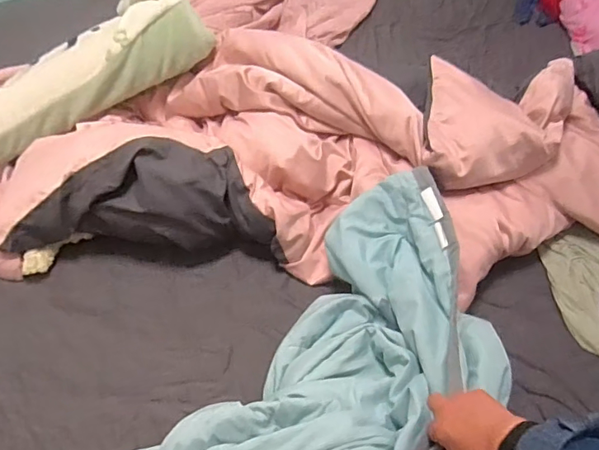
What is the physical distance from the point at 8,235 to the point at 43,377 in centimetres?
27.1

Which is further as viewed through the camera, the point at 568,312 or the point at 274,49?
the point at 274,49

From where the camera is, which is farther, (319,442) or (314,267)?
(314,267)

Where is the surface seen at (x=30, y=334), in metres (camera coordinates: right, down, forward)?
(-0.476, 0.201, 0.955)

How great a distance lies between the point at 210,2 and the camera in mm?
1321

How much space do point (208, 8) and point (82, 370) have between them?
905 millimetres

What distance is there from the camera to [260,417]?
0.701m

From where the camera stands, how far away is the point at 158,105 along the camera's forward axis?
3.760 ft

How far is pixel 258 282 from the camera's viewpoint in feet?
3.328

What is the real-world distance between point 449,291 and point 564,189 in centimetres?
42.8

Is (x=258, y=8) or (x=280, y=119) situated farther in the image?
(x=258, y=8)

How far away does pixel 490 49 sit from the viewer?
146.2 cm

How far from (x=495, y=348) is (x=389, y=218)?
0.317 m

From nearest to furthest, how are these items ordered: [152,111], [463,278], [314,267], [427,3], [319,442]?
[319,442] → [463,278] → [314,267] → [152,111] → [427,3]

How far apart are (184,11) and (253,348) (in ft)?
2.170

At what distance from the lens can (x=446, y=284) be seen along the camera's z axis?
79.5cm

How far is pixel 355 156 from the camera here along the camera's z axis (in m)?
1.050

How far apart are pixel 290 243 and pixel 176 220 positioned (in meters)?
0.210

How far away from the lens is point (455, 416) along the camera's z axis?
1.782 ft

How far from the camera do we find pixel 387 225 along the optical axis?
94.0 cm

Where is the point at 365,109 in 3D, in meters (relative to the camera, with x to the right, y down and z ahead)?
(0.134, -0.226, 1.003)

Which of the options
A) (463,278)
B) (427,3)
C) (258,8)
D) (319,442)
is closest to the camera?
(319,442)

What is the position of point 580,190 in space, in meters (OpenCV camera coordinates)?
(0.592, -0.073, 0.998)
